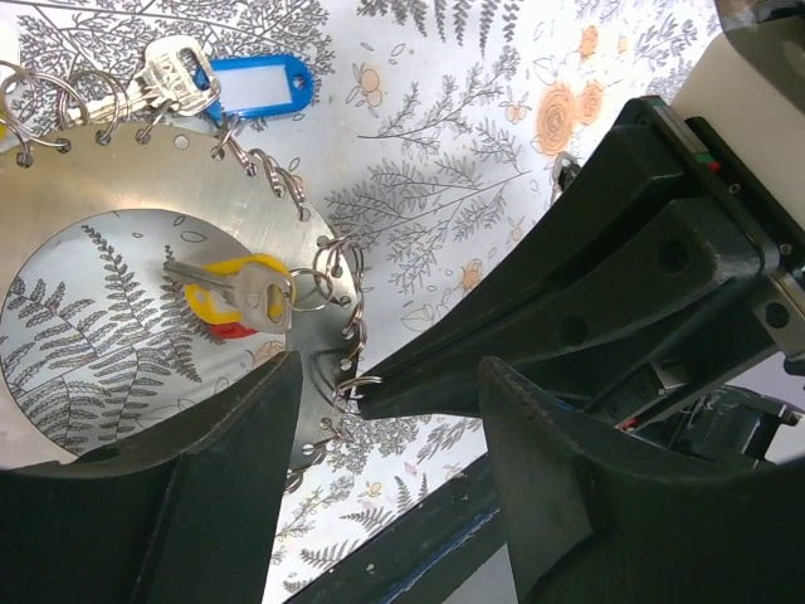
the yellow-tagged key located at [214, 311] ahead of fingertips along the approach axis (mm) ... 37
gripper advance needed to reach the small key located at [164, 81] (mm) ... 88
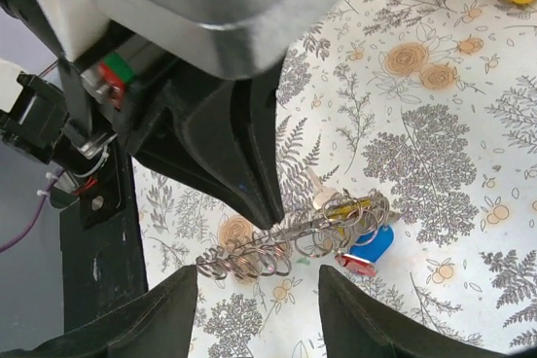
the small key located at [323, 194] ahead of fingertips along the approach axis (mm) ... 169
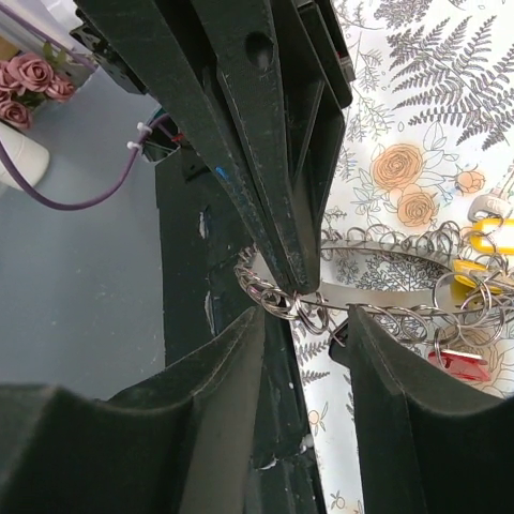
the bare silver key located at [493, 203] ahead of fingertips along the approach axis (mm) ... 120
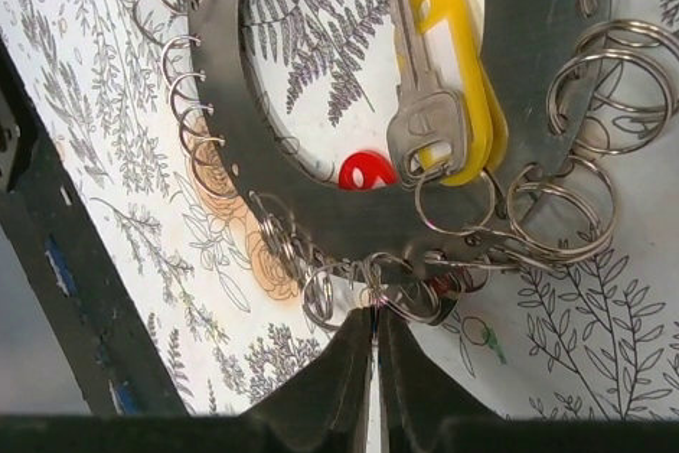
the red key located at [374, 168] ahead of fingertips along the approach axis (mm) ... 37
